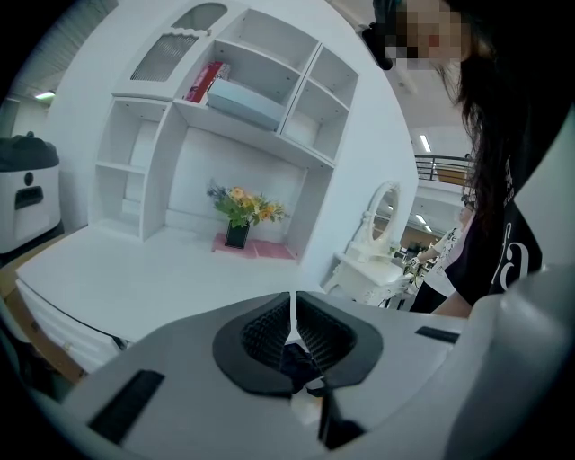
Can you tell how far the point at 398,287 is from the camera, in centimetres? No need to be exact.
103 cm
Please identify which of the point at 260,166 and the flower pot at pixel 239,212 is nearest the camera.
the flower pot at pixel 239,212
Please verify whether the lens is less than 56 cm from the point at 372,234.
no
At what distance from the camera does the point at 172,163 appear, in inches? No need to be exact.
18 in
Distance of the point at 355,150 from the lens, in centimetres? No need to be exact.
88 cm
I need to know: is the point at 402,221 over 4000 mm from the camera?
no
